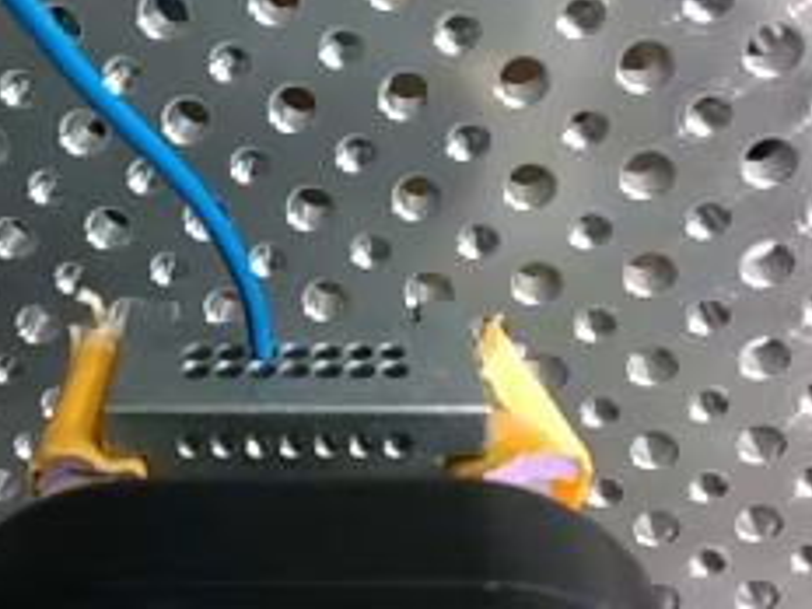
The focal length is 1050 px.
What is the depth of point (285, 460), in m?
0.115
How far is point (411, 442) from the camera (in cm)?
11.4
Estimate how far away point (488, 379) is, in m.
0.123
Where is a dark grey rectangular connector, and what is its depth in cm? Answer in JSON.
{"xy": [369, 407], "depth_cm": 11.3}
